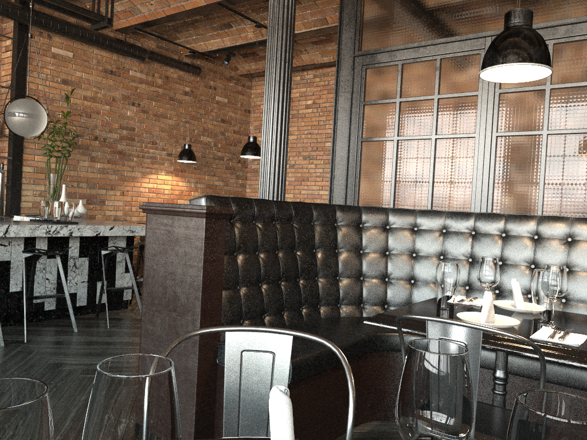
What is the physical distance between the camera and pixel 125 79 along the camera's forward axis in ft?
23.6

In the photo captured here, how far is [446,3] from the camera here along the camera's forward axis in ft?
12.5

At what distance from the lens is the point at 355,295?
326cm

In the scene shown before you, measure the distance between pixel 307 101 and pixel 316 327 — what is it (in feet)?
20.8

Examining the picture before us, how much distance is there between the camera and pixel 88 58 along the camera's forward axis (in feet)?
22.1

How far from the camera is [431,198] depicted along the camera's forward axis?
3.84 meters

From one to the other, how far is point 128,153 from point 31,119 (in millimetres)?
2849

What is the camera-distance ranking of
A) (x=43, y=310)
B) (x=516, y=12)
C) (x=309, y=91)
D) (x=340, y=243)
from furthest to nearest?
(x=309, y=91) > (x=43, y=310) > (x=340, y=243) > (x=516, y=12)

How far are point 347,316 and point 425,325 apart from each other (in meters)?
1.32

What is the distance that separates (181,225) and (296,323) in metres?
0.95

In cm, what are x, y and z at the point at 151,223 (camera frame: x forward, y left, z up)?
(257, 72, -2)

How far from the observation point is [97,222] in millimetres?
5557

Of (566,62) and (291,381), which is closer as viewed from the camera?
(291,381)

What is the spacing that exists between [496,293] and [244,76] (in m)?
7.06

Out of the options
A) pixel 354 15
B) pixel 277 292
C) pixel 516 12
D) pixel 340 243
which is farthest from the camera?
pixel 354 15

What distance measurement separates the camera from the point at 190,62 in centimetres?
755

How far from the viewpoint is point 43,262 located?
463 cm

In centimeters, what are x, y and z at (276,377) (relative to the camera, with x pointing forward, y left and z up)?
(128, 4, -40)

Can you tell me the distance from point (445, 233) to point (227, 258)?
151cm

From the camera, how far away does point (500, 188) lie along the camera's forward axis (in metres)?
3.56

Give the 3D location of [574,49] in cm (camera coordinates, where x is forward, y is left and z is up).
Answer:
(330, -182, 111)

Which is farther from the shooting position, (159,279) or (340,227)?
(340,227)
